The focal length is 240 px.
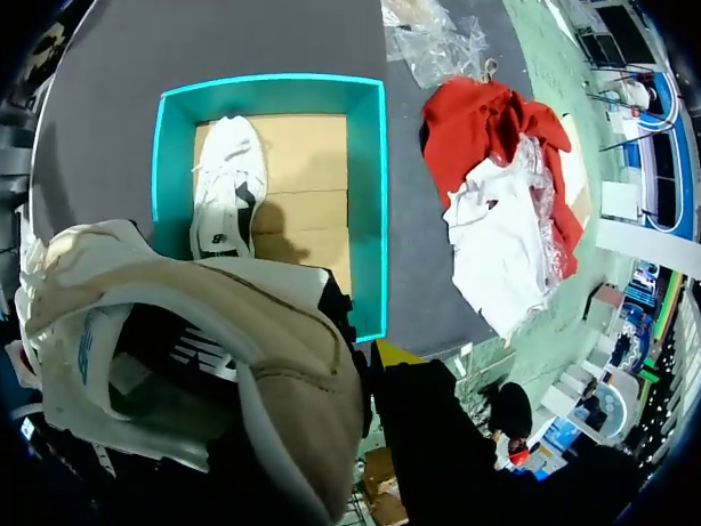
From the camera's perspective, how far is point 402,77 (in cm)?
108.8

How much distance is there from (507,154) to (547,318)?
2.222 m

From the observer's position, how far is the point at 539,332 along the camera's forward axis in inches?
87.84

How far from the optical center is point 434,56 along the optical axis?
3.522 feet

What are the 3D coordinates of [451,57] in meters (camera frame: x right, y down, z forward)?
(0.699, -1.395, 1.097)

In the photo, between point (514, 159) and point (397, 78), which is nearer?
point (397, 78)

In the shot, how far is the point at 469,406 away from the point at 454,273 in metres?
1.751

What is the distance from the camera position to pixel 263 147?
353 millimetres

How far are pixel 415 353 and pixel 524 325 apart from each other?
1.412 metres

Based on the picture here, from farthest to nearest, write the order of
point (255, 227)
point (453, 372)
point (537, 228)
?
point (453, 372) → point (537, 228) → point (255, 227)

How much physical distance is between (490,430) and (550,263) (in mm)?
1841

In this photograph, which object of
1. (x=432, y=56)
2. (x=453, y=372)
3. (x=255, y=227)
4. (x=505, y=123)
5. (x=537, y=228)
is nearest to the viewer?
(x=255, y=227)

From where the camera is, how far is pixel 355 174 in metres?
0.369

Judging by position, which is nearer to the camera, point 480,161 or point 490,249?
point 480,161

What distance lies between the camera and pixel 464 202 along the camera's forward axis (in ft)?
4.431

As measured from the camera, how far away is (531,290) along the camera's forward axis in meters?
1.690

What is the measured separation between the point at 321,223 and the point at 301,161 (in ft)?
0.370

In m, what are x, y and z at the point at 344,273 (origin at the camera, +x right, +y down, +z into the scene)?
(-0.012, 0.019, 0.449)

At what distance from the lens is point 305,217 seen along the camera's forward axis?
1.328 ft

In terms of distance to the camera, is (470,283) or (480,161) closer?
(480,161)

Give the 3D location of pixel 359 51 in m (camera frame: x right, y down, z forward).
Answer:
(0.018, -0.426, 0.352)

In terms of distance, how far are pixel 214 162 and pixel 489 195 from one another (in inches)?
62.70

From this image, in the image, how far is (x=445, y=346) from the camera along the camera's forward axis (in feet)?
5.466
